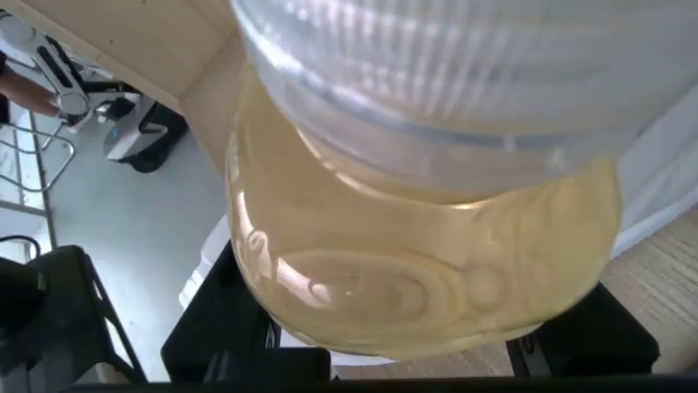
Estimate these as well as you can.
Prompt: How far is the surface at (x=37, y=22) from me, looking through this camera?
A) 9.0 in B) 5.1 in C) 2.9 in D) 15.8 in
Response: D

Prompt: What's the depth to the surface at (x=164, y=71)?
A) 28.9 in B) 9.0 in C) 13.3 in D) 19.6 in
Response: D

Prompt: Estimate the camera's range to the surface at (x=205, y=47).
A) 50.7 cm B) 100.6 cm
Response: A

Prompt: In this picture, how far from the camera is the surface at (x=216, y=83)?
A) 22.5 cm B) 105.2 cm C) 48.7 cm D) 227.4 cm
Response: C

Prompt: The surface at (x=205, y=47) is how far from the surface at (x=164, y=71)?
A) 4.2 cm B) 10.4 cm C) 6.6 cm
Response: C

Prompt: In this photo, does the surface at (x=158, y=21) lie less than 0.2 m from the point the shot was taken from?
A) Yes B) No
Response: B

